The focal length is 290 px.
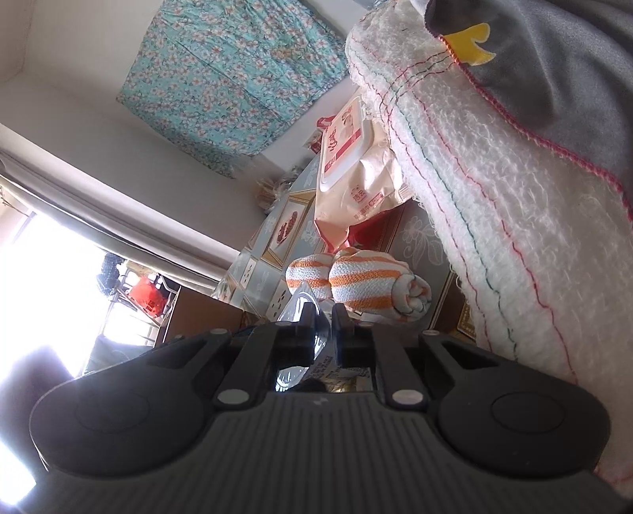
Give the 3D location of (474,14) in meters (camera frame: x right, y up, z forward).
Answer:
(0.122, 0.183, 0.157)

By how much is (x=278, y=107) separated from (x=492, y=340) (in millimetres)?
1885

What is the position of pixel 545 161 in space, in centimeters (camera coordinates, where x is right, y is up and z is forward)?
(8.7, 3.2, 8.8)

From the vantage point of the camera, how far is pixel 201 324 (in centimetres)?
44.7

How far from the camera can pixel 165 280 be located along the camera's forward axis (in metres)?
1.997

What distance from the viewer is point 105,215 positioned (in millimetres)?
1530

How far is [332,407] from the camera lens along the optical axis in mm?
54

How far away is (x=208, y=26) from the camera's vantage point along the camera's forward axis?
4.287 ft

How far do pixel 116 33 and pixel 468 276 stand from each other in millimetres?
2311

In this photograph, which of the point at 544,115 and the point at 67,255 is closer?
the point at 544,115

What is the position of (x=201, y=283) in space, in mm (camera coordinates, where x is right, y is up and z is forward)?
(-804, -260, 1850)

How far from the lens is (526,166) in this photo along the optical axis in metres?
0.094

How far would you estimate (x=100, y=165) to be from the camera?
1435mm

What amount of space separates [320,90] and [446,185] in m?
1.749

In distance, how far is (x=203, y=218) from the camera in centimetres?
178.0

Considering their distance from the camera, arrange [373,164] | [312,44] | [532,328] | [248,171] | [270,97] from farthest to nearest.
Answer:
[248,171]
[270,97]
[312,44]
[373,164]
[532,328]

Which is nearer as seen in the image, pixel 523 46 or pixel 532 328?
pixel 532 328

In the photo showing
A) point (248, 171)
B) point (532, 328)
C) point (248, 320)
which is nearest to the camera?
point (532, 328)

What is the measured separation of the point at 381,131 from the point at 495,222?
0.528ft

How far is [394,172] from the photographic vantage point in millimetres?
221

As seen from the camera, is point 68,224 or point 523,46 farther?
point 68,224

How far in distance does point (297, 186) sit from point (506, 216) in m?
0.484

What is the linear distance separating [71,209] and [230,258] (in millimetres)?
1180
